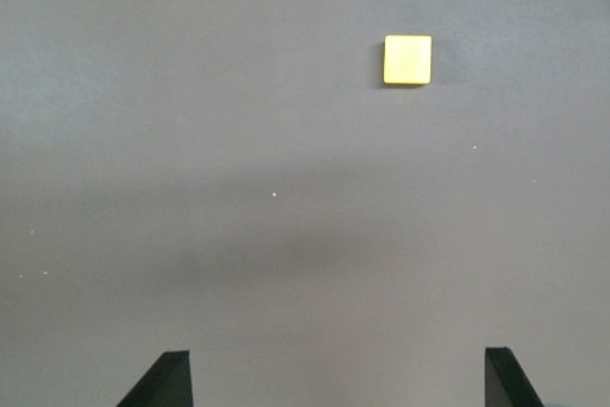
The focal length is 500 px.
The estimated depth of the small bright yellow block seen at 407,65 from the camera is 53.5 cm.
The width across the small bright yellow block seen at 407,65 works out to 4.8 cm.
